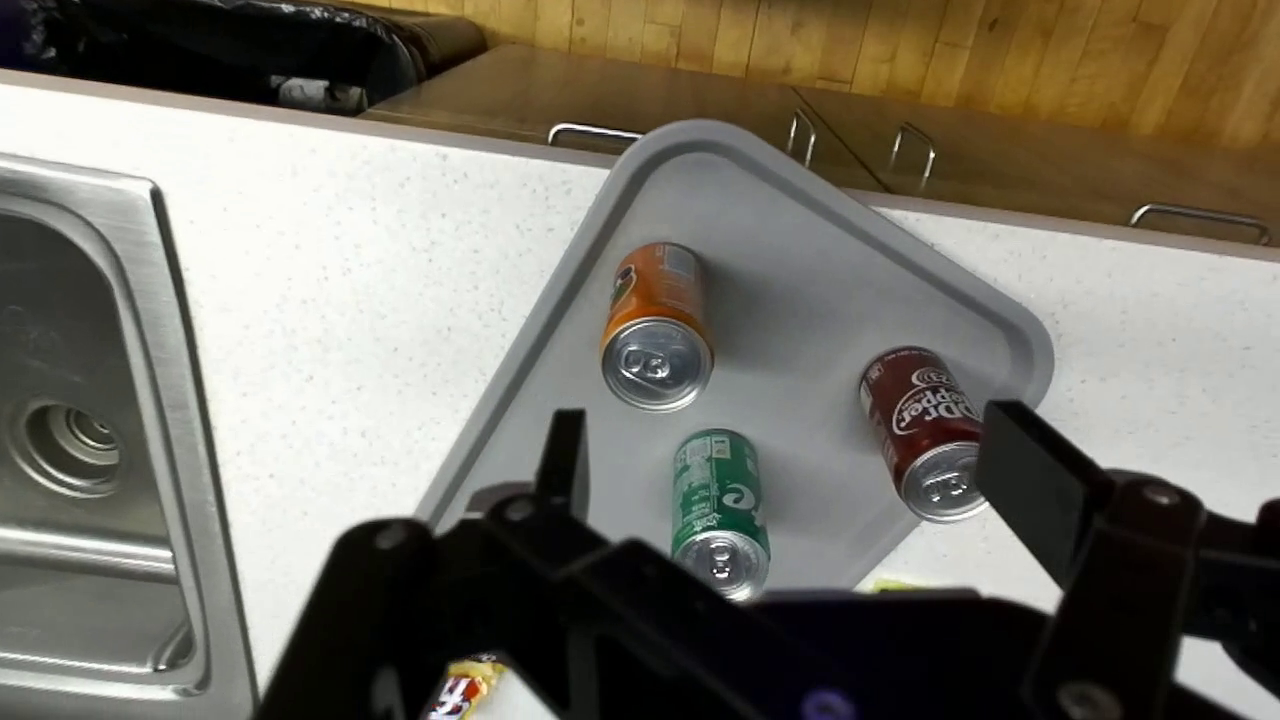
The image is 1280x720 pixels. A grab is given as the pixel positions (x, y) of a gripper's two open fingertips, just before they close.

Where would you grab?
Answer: [[583, 331], [730, 339]]

